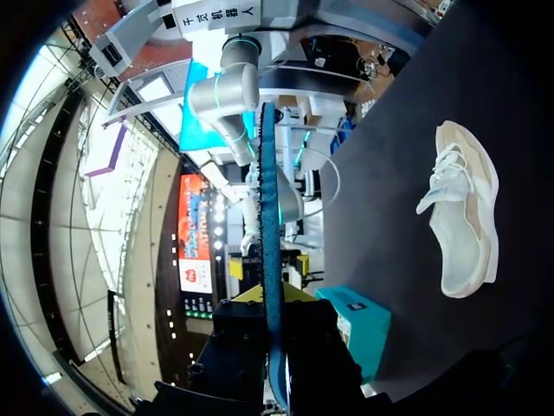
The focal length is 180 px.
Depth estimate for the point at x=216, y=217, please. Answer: It's 6446 mm away.
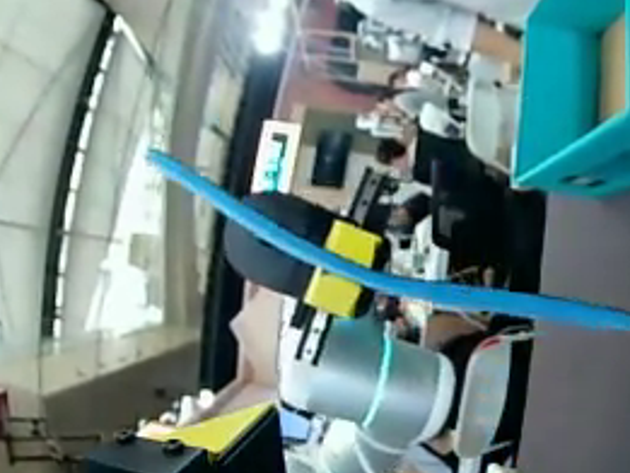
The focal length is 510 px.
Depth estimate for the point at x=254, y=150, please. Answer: It's 7668 mm away.
